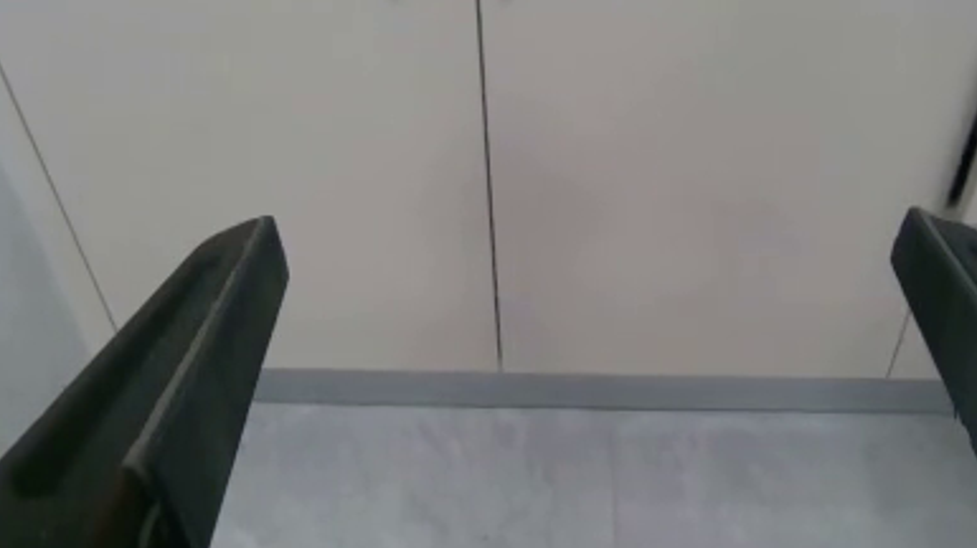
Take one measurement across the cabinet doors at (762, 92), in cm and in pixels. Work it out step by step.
Actual size ~ 39.8 cm
Edge pixels: (488, 92), (975, 92)
Size in the image = 975 - 488 = 487 px
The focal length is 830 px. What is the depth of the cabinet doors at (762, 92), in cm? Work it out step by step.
Distance = focal length * actual size / size in the image = 830 * 39.8 / 487 = 67.8 cm
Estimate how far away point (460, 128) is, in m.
0.715
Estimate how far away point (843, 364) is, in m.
0.876
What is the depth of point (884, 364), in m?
0.874
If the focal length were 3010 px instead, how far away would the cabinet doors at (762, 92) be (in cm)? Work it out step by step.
Distance = focal length * actual size / size in the image = 3010 * 39.8 / 487 = 246.0 cm
